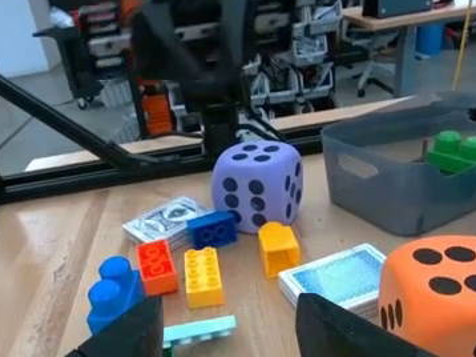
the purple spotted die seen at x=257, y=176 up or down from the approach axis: Down
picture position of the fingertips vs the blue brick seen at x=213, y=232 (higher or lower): Lower
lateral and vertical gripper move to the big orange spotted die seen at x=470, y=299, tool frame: Right by 14.4 centimeters and down by 5.8 centimeters
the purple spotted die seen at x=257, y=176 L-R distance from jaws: Right by 5.8 centimeters
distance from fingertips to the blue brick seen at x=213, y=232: 34.8 centimeters
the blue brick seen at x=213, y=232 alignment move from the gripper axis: Right by 1.6 centimeters and down by 10.0 centimeters
